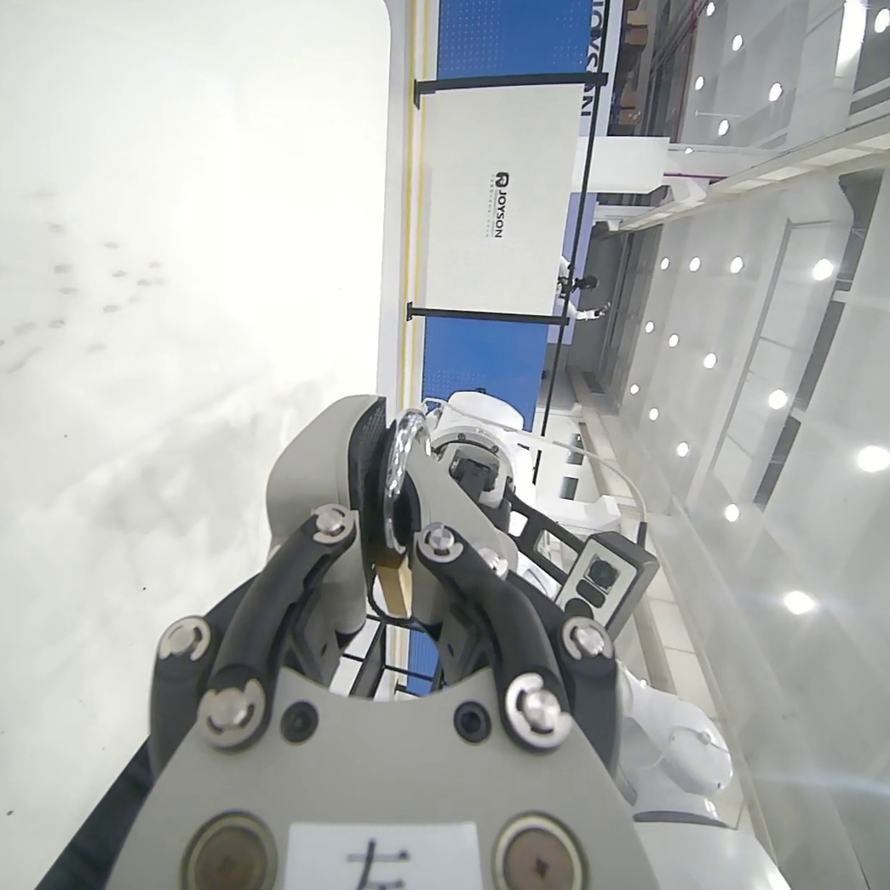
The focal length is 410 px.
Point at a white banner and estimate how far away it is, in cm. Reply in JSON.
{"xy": [499, 148], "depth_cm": 278.3}
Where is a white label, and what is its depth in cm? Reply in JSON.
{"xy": [329, 857], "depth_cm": 4.6}
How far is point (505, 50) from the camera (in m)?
2.527
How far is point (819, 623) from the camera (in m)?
3.260
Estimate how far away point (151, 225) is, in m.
0.218
